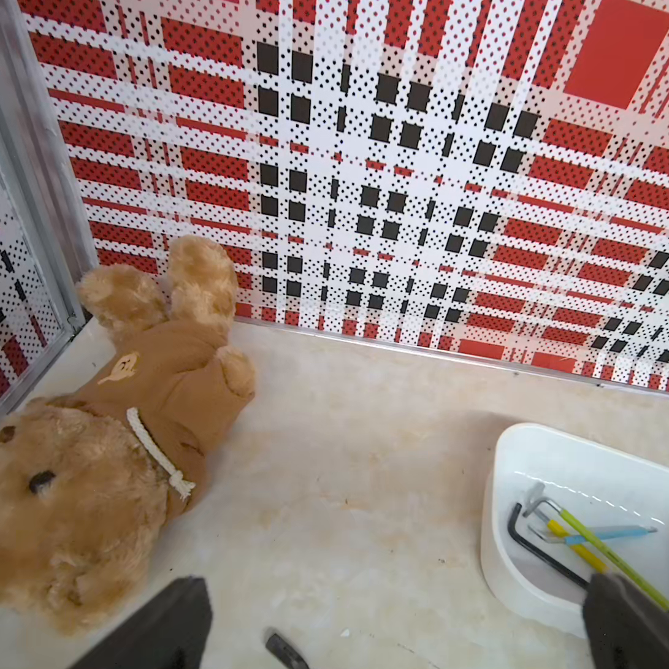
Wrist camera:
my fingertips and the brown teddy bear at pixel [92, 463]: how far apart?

261 millimetres

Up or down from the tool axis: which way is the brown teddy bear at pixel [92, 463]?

down

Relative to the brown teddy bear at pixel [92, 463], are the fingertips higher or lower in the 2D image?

lower

